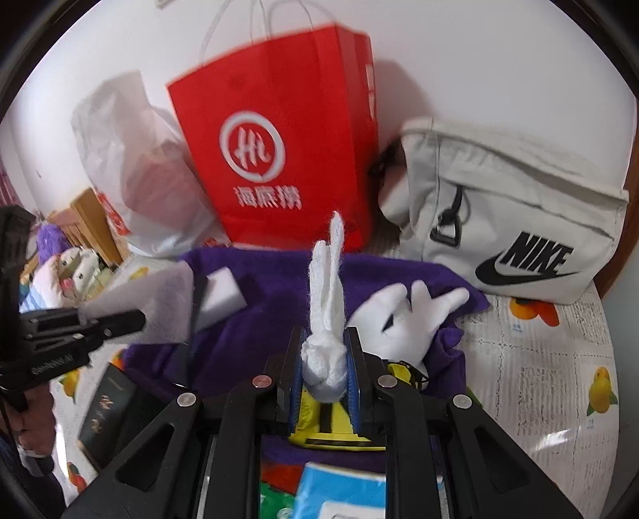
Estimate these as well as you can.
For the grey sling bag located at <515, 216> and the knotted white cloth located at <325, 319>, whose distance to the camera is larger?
grey sling bag
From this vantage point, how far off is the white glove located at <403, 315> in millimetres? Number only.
204
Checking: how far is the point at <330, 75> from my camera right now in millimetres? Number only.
163
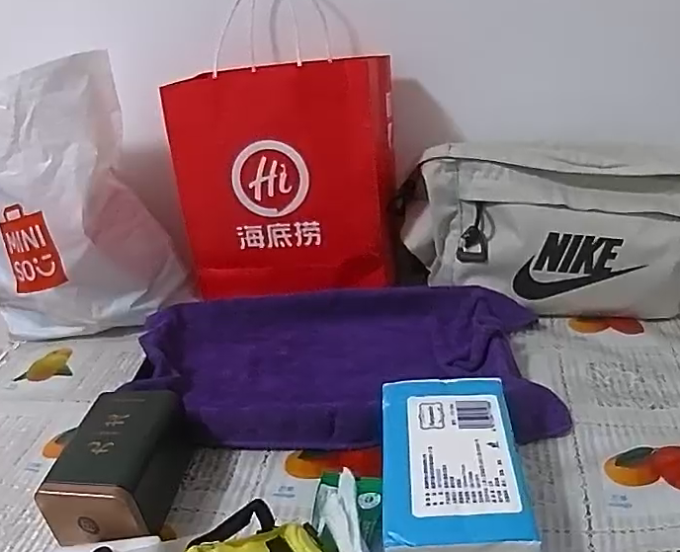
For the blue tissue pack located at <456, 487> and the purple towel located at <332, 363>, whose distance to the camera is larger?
purple towel
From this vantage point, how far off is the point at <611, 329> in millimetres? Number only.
606
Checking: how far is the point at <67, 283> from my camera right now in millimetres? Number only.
645
